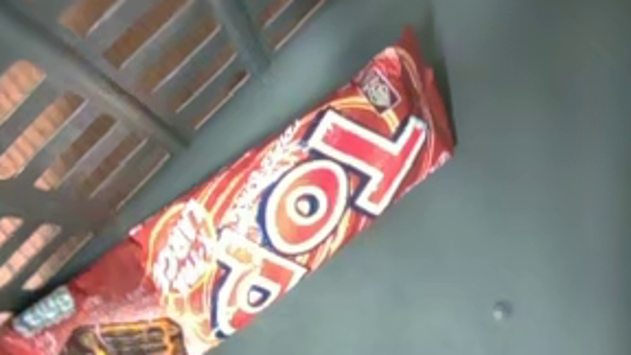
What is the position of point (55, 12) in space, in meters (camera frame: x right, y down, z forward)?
(-0.047, -0.030, 0.126)

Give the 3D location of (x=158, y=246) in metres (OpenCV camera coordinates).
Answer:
(-0.052, 0.023, 0.234)

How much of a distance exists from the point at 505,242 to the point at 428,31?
0.078 m

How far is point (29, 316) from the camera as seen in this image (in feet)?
0.714

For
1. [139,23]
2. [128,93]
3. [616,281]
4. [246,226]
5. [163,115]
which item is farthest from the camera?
[616,281]

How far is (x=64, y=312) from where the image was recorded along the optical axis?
22.1 cm

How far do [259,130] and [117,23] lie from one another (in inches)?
3.95

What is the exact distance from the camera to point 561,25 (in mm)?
252

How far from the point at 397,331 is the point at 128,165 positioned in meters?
0.107

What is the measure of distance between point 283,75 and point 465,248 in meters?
0.086

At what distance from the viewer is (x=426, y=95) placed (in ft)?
0.746

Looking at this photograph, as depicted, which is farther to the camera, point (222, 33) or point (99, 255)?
point (99, 255)

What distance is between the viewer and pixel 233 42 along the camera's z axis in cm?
20.2

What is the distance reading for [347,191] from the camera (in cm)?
22.5

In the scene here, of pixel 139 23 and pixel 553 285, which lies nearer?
pixel 139 23

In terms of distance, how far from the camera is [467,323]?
0.245 metres

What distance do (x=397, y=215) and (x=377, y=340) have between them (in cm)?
4.4

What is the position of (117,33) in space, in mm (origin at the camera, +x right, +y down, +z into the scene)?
(-42, -30, 150)

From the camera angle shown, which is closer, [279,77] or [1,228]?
[1,228]

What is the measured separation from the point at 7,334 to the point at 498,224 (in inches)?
6.49

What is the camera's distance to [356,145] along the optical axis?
0.220m

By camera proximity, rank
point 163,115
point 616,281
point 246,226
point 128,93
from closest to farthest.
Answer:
point 128,93 → point 163,115 → point 246,226 → point 616,281

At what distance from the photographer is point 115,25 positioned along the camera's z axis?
0.147 metres
